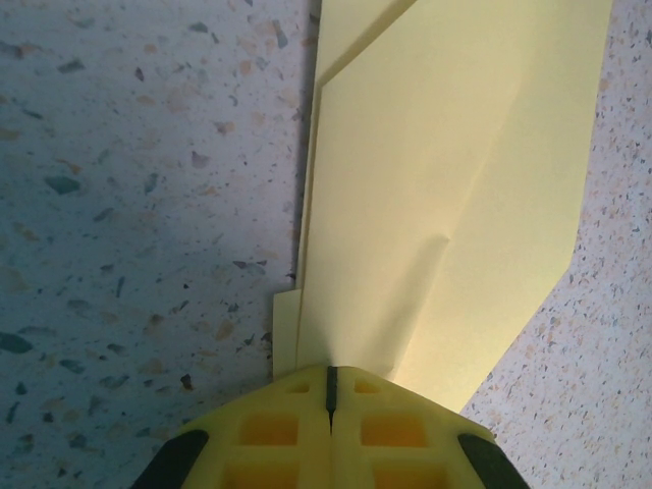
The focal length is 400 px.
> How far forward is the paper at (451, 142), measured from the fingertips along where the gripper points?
3.1 cm
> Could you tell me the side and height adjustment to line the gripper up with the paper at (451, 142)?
right by 2.9 cm; up by 5.1 cm
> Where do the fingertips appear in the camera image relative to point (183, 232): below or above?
below
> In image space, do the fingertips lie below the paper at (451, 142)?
yes
